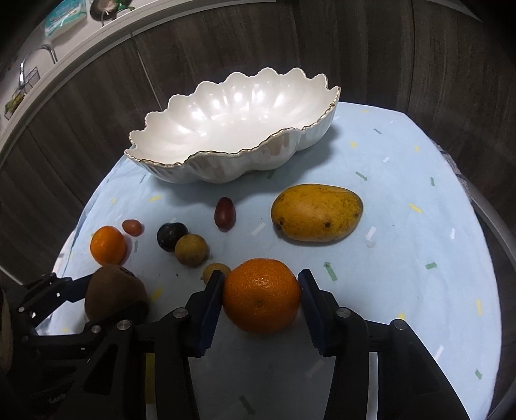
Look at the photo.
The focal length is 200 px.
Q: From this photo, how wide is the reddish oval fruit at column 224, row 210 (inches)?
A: Somewhere near 0.7 in.
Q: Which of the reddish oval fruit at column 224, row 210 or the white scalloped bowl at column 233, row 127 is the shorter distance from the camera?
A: The reddish oval fruit is nearer the lens.
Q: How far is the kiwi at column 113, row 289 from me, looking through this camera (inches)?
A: Its depth is about 4.2 in.
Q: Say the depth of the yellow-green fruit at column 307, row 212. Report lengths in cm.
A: The yellow-green fruit at column 307, row 212 sits about 13.5 cm away.
